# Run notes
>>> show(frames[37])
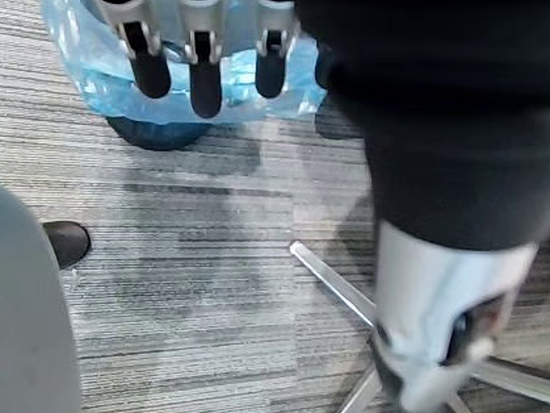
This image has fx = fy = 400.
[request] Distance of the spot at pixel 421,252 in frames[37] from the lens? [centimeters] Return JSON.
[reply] {"answer_cm": 6.5}
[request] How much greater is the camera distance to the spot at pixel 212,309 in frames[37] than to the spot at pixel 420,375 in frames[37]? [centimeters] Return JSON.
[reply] {"answer_cm": 49.6}
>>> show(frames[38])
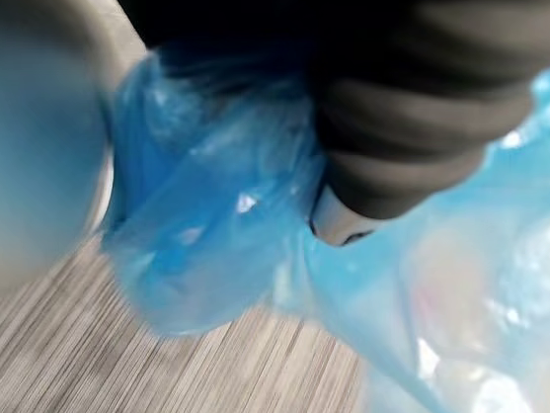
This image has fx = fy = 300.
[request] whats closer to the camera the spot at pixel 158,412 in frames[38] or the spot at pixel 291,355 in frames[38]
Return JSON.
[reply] {"answer": "spot at pixel 158,412 in frames[38]"}
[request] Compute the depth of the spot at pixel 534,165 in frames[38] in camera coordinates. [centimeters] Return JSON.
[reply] {"answer_cm": 14.7}
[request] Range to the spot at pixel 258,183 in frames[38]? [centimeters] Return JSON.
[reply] {"answer_cm": 7.5}
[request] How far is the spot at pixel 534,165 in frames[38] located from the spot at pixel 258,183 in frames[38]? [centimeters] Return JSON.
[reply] {"answer_cm": 15.3}
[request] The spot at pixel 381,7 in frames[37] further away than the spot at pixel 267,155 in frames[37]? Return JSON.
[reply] {"answer": false}
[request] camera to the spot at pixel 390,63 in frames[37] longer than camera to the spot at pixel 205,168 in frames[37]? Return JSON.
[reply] {"answer": false}
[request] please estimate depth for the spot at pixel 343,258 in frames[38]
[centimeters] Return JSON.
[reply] {"answer_cm": 13.3}
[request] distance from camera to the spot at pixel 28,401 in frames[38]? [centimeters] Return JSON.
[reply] {"answer_cm": 45.6}
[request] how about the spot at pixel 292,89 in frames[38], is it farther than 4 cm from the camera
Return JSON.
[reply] {"answer": true}
